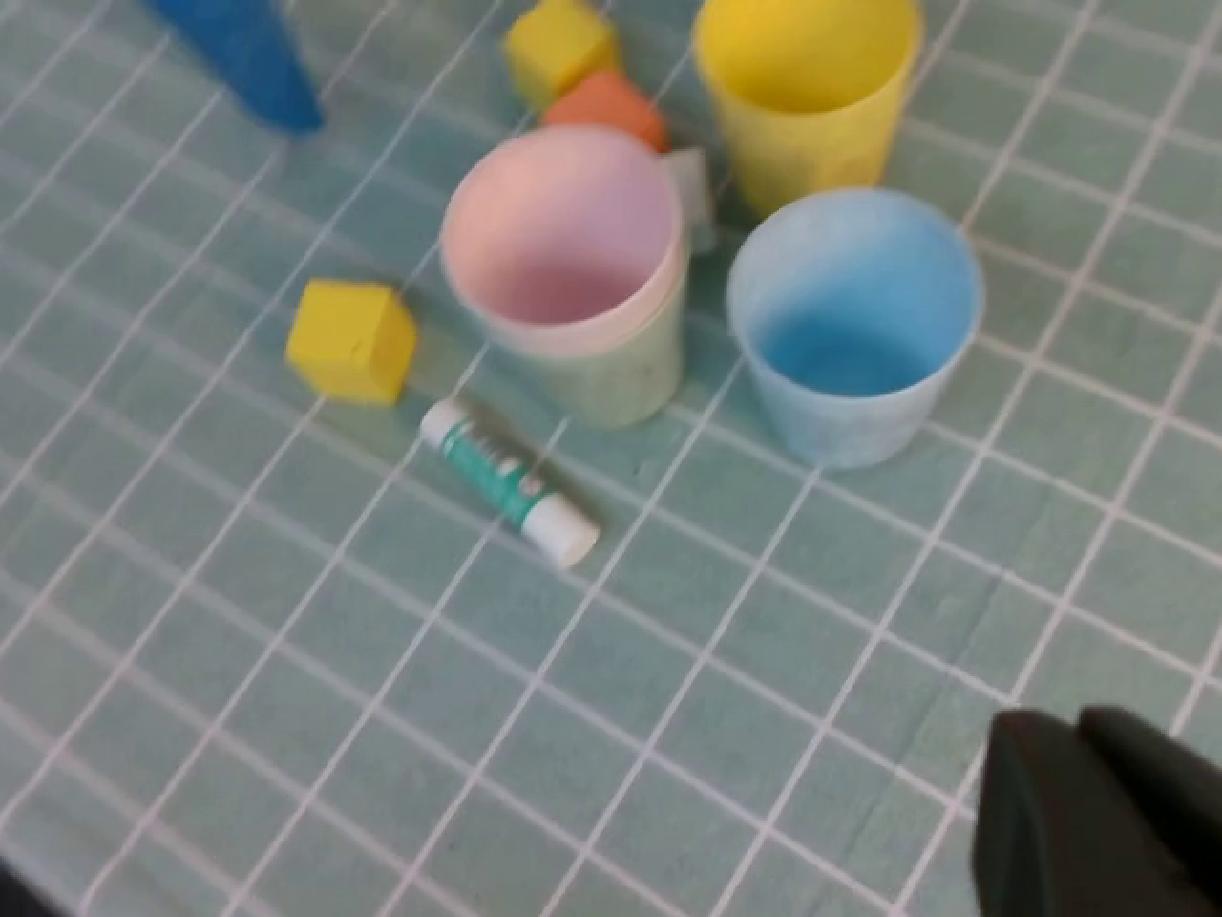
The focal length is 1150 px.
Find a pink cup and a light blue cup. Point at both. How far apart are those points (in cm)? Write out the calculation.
Pink cup: at (562, 230), depth ≈ 42.9 cm
Light blue cup: at (854, 297), depth ≈ 42.7 cm
Difference in the image plane ≈ 11.1 cm
Depth difference = 42.9 - 42.7 = 0.2 cm
Distance = sqrt(difference in the image plane^2 + depth difference^2) = sqrt(11.1^2 + 0.2^2) = 11.1 cm
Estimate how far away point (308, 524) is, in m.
0.473
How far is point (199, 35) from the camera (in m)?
0.442
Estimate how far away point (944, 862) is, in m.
0.390
